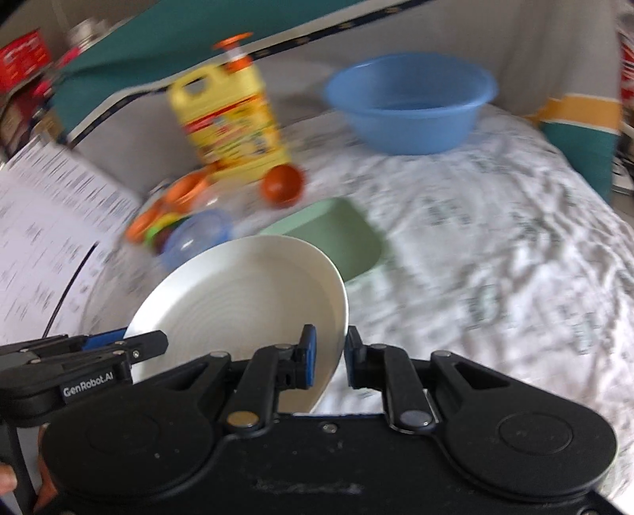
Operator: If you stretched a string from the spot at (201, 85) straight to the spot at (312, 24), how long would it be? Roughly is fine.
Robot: ~27 centimetres
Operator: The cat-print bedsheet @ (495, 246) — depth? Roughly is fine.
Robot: ~27 centimetres
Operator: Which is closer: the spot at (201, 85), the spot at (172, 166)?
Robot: the spot at (201, 85)
